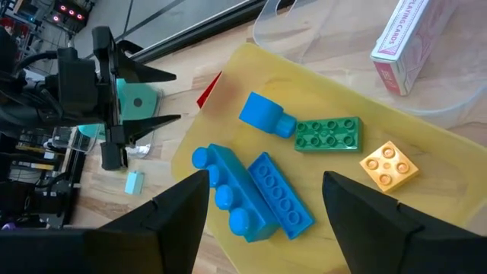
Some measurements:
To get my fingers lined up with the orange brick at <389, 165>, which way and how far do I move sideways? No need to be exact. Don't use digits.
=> eleven centimetres right
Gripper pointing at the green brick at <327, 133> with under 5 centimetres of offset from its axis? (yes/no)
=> no
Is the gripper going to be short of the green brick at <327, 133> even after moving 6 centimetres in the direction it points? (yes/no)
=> yes
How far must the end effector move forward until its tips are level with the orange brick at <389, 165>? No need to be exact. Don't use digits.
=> nine centimetres
